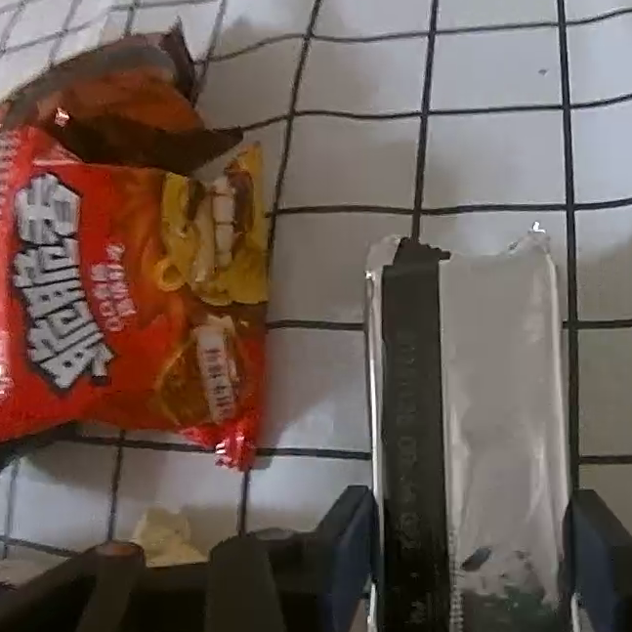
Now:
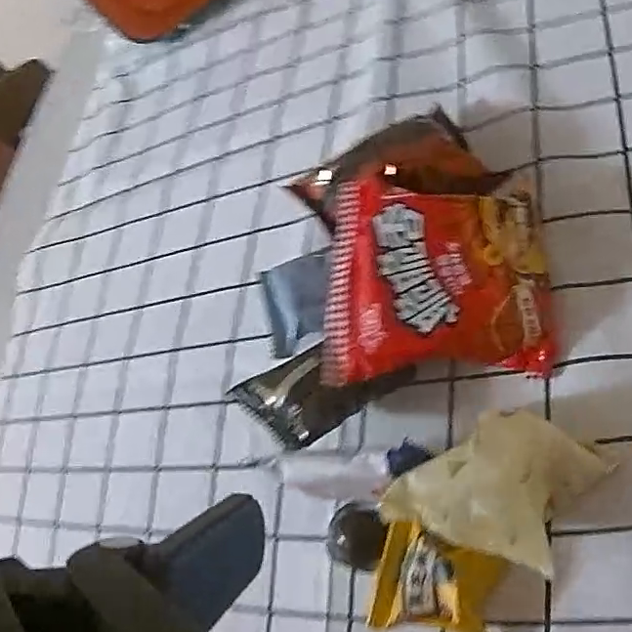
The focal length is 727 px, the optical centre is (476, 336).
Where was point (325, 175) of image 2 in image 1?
[4, 113]
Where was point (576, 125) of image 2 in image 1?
[361, 67]
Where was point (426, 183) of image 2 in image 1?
[110, 141]
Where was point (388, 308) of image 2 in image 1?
[18, 340]
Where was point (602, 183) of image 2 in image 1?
[378, 160]
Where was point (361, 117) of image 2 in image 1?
[94, 31]
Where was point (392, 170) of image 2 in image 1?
[63, 118]
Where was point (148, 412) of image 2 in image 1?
out of view
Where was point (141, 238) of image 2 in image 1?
out of view
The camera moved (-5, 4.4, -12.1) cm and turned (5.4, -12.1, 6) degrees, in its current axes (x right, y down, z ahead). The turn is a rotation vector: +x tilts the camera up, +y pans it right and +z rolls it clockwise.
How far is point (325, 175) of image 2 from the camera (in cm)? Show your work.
Same point in image 1: (4, 113)
Lens distortion: too large to triangulate
Depth by eye ≈ 36.9 cm
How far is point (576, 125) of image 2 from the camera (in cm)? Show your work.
Same point in image 1: (361, 67)
Lens distortion: too large to triangulate
Depth by eye ≈ 37.7 cm
